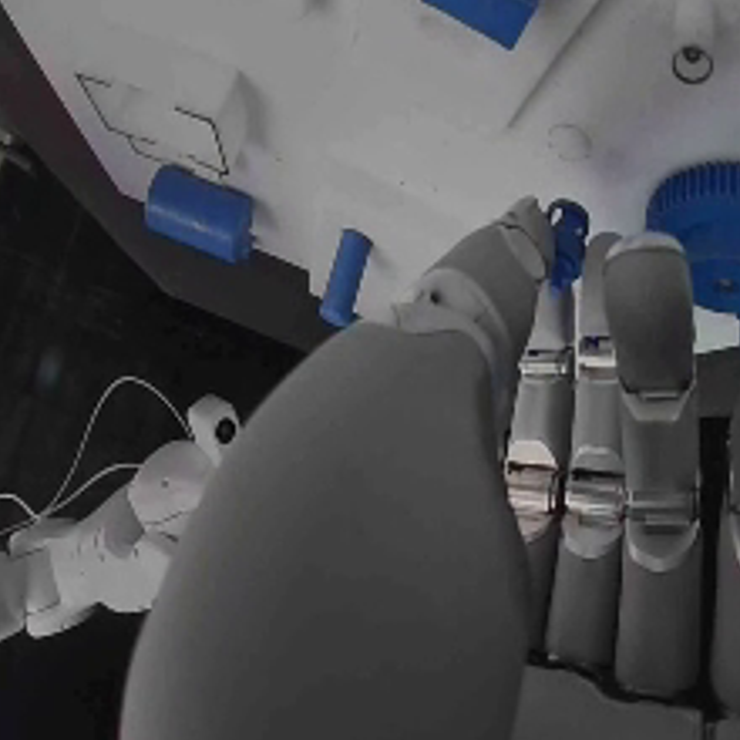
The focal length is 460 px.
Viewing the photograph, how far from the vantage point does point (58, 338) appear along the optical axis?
122.5cm

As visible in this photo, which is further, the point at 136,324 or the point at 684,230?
the point at 136,324

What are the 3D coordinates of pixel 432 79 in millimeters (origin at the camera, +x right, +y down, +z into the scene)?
(16, -68, 123)

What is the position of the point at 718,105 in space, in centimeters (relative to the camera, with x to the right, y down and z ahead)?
(9.1, -6.0, 9.1)

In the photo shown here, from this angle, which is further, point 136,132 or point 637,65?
point 136,132

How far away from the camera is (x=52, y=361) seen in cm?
121.4

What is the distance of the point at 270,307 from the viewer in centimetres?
51.0

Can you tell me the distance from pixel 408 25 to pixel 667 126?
7.8cm

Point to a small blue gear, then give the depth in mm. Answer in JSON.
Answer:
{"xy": [721, 223], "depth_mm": 109}

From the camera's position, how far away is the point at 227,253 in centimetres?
25.8

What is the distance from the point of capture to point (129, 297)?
1333 millimetres

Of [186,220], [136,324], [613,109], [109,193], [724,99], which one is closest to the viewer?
[724,99]

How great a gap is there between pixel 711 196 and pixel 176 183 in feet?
0.85

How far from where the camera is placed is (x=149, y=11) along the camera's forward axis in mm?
144

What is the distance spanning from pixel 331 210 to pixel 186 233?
3.88 inches

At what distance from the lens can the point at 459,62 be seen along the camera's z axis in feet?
0.37

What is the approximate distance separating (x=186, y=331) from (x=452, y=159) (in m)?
1.32

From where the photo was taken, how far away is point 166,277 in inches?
23.03
